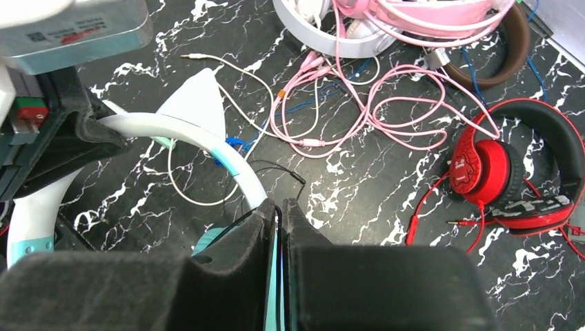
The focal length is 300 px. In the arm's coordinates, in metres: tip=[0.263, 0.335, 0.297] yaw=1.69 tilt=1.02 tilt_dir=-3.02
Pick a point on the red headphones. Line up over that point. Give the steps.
Red headphones: at (486, 170)
Going straight down, the gripper lands at: (284, 210)
Gap right in the picture ≈ 0.249 m
Gap up in the picture ≈ 0.047 m
Picture right, in the arm's axes = (cos(yaw), sin(yaw)) = (cos(1.69), sin(1.69)) = (-0.119, 0.993)
Picture up, in the arm's axes = (-sin(yaw), cos(yaw)) = (-0.993, -0.119)
Move = gap right · picture right + gap up · picture up = 0.249 · (-0.119, 0.993) + 0.047 · (-0.993, -0.119) = (-0.076, 0.242) m
Target = tip + move = (0.263, 0.335) + (-0.076, 0.242) = (0.187, 0.577) m
Length of the move = √((-0.076)² + 0.242²) = 0.254 m
Already lined up (within 0.02 m)? 0.254 ≥ 0.02, so no
